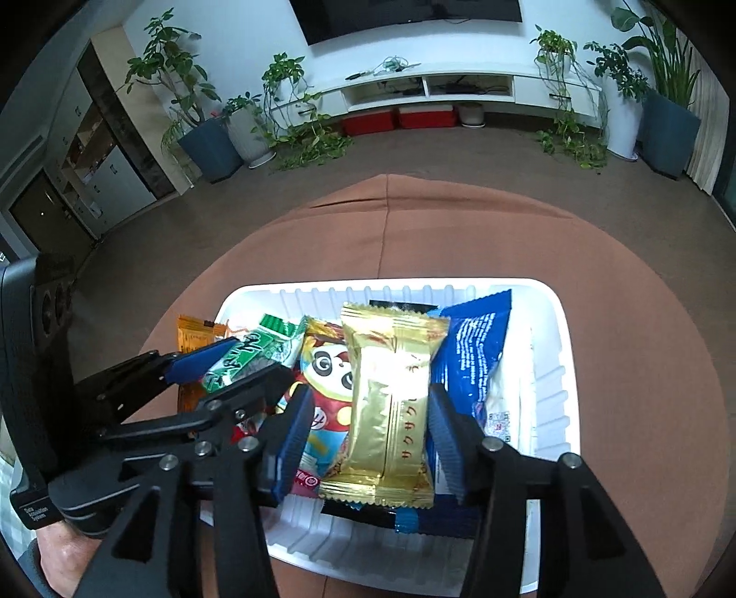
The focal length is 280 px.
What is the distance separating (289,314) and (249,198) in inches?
66.71

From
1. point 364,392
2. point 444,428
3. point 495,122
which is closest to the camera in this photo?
point 444,428

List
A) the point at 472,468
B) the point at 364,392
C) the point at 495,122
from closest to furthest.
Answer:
the point at 472,468 → the point at 364,392 → the point at 495,122

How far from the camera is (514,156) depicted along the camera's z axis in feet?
3.76

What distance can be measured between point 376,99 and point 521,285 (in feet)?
6.10

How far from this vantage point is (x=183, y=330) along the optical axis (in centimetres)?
17.8

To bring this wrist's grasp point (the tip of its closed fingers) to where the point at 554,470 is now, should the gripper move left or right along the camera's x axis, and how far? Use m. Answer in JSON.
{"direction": "right", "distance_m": 0.055}

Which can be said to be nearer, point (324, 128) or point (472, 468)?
point (472, 468)

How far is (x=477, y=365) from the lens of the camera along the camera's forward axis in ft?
0.43

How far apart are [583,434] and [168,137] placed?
302.7 centimetres

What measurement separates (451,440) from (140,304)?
6.461 feet

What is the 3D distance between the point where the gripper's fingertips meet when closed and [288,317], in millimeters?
142

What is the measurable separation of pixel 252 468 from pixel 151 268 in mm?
2188

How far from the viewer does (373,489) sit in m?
0.10

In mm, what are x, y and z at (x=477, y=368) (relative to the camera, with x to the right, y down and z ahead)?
(53, 24, 129)

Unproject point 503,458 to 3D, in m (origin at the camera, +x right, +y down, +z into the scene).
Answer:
(0.039, 0.040, 0.066)

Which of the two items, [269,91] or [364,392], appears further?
[269,91]

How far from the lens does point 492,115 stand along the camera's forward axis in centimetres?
134.8

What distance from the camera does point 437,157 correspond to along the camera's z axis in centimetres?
127.4

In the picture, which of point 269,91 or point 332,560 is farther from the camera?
point 269,91

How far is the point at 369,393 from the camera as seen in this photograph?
0.11 meters

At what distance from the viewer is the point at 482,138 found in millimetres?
1309

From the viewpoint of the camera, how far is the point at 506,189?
40.00 inches

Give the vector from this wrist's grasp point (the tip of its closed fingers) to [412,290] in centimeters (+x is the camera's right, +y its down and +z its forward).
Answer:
(3.0, -5.6, 6.5)

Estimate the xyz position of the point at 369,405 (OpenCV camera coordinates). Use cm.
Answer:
(0.1, 3.5, 11.0)

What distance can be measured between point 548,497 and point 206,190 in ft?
8.87

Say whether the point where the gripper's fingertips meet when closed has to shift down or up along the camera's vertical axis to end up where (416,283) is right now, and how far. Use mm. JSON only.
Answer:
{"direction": "up", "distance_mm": 61}
